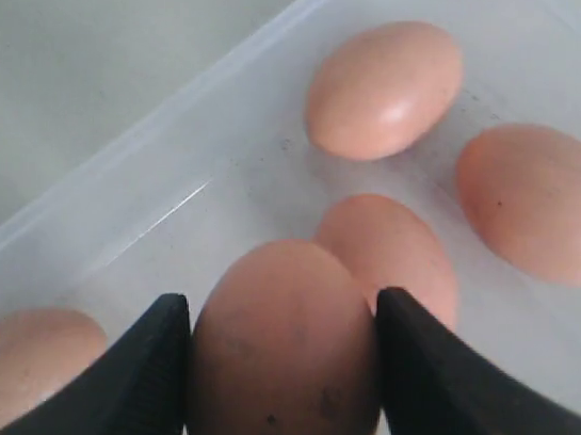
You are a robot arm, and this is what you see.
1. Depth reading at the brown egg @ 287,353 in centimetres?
That's 10.3 centimeters.
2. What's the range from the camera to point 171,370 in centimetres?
Somewhere near 10.1 centimeters.
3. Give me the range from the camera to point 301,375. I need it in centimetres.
Estimated at 10.1 centimeters.
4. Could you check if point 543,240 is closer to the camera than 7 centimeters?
nope
